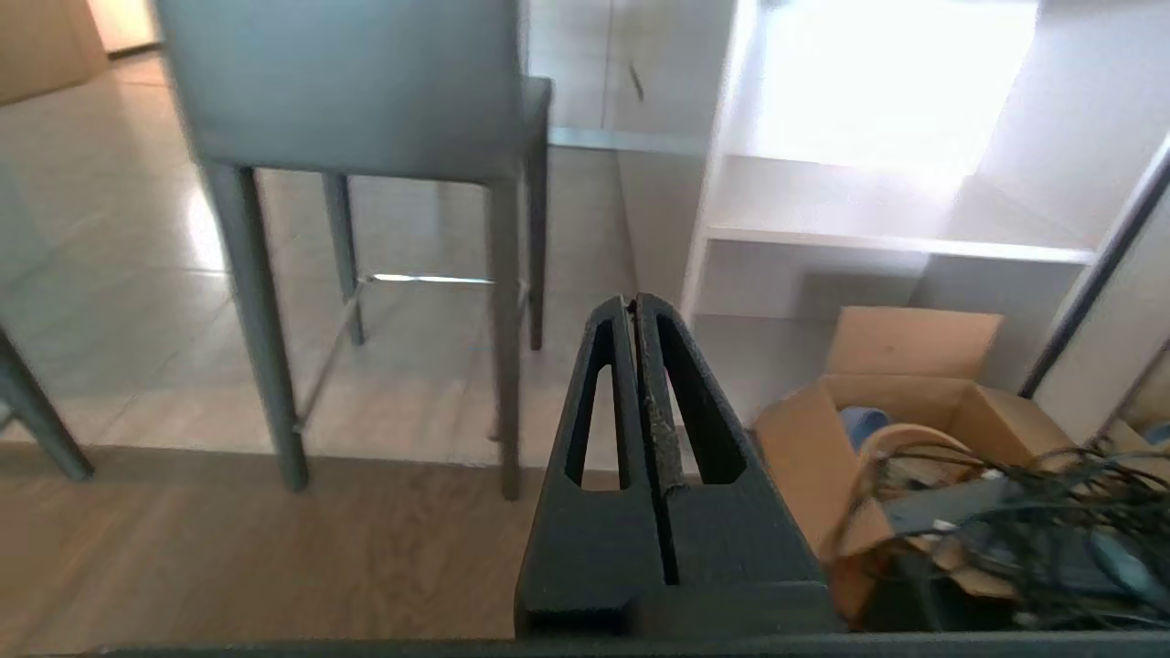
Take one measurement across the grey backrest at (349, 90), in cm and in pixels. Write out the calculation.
Physical span ≈ 36.4 cm
Edges: (177, 90), (520, 90)
Span in pixels = 520 - 177 = 343 px
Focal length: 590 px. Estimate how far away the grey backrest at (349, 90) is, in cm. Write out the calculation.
Distance = focal length × physical span / span in pixels = 590 × 36.4 / 343 = 62.6 cm
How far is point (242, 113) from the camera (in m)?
0.635
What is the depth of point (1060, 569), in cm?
54.9
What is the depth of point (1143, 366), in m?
0.801
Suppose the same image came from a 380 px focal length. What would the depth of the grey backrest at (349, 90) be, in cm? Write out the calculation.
Distance = focal length × physical span / span in pixels = 380 × 36.4 / 343 = 40.3 cm
